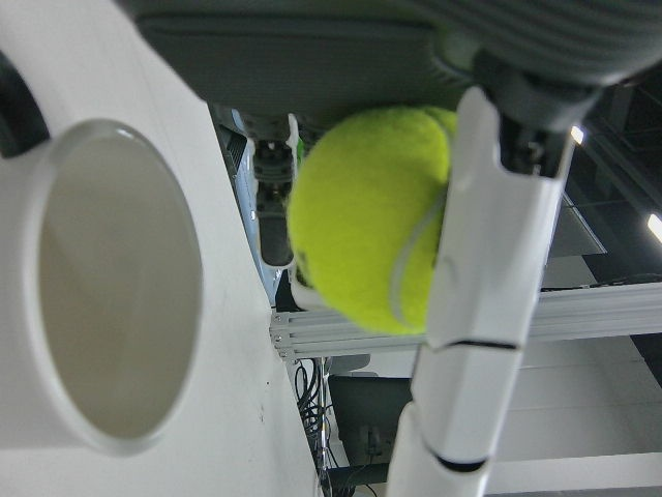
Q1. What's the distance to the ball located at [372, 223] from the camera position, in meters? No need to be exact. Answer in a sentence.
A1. The distance between the lens and the ball located at [372, 223] is 0.10 meters.

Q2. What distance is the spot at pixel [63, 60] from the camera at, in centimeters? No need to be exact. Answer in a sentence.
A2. The z-distance from the camera to the spot at pixel [63, 60] is 25 centimeters.

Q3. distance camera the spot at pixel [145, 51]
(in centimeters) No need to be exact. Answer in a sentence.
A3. The z-distance from the camera to the spot at pixel [145, 51] is 35 centimeters.

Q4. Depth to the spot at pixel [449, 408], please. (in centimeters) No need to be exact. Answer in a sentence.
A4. The spot at pixel [449, 408] is at a depth of 9 centimeters.

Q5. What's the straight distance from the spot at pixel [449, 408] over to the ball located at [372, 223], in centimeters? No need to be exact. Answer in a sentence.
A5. A string stretched from the spot at pixel [449, 408] to the ball located at [372, 223] would measure 4 centimeters.

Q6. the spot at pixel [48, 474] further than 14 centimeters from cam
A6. Yes.

